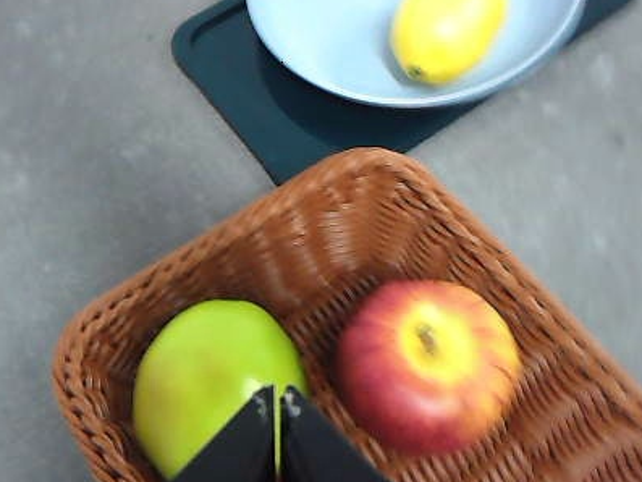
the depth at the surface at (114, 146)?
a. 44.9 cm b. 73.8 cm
a
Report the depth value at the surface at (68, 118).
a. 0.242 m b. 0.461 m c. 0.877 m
b
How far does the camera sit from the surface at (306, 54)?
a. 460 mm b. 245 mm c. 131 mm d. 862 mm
a
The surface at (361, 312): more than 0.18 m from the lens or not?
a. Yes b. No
a
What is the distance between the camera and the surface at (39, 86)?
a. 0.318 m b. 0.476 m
b
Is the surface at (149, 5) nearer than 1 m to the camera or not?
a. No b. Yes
b
